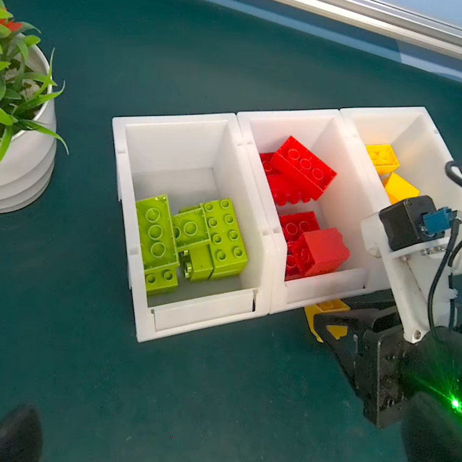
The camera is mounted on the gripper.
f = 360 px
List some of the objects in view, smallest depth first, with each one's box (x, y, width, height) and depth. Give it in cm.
- green toy block: [137, 195, 42, 77], 31.6 cm
- green toy block: [145, 268, 33, 28], 32.5 cm
- green toy block: [203, 199, 45, 81], 32.7 cm
- green toy block: [181, 243, 32, 39], 32.7 cm
- green toy block: [172, 206, 38, 47], 33.2 cm
- red toy block: [291, 228, 59, 48], 33.4 cm
- white plastic bin: [237, 109, 151, 204], 37.1 cm
- red toy block: [272, 137, 65, 63], 37.6 cm
- red toy block: [279, 211, 41, 32], 37.8 cm
- red toy block: [267, 173, 43, 34], 38.5 cm
- white plastic bin: [113, 114, 165, 227], 39.3 cm

